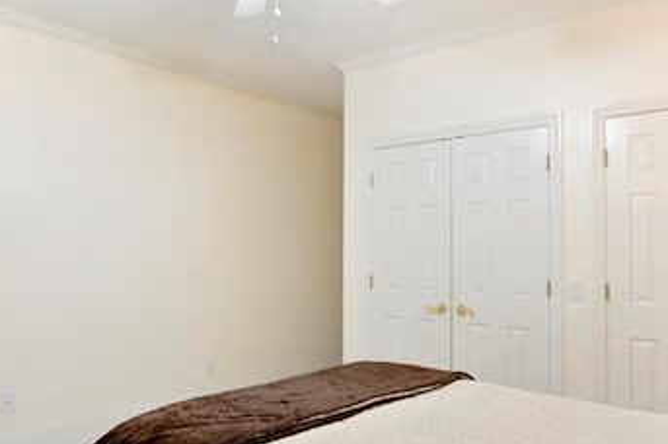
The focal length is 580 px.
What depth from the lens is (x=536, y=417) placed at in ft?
6.61

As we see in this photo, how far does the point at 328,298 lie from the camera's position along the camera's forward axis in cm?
549

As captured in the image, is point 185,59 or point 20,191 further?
point 185,59

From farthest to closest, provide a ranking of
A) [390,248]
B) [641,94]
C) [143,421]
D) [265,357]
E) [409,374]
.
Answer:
[265,357] → [390,248] → [641,94] → [409,374] → [143,421]

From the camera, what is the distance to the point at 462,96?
12.1 ft

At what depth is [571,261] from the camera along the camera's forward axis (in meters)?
3.29

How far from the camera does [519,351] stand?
3.41 metres

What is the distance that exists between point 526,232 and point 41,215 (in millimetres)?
2815

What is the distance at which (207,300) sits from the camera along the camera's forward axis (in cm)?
426

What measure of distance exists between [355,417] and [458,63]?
8.19 feet

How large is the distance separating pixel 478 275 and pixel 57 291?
8.31ft

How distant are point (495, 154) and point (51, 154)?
2639mm

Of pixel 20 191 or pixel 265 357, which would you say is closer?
pixel 20 191

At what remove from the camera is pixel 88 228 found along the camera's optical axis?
349cm

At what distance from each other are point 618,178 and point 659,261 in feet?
1.52

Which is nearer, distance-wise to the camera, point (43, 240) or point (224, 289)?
point (43, 240)

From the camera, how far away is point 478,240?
11.7 feet

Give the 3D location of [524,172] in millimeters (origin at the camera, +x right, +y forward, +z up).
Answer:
(1055, 3437, 276)

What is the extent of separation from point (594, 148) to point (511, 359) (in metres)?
1.24

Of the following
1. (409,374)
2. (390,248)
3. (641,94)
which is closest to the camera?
(409,374)

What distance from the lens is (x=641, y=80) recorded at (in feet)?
10.3

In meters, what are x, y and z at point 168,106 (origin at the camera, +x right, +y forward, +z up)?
(-1.19, 4.02, 0.82)

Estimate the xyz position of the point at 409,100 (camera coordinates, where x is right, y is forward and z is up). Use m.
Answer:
(0.47, 3.87, 0.79)
